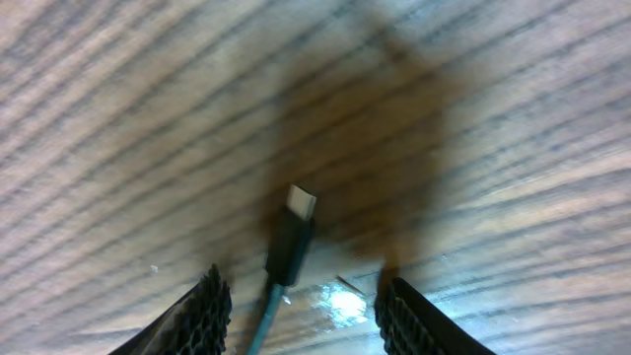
Give the depth of the point at (423,340) relative to the camera.
Answer: 7 centimetres
How far away does the point at (418,23) sit from the point where this was shot?
Answer: 7 centimetres
dist the point at (543,86) to the point at (195,247)?
Answer: 10 centimetres
Report the depth value at the point at (490,328).
Answer: 10 centimetres
Which is farther out, the point at (195,247) or the point at (543,86)?
Answer: the point at (195,247)
What's the length of the vector from the point at (490,328) to the point at (418,23)?
Answer: 9 centimetres
Give me the range from the camera to the point at (371,87).
Answer: 8 centimetres
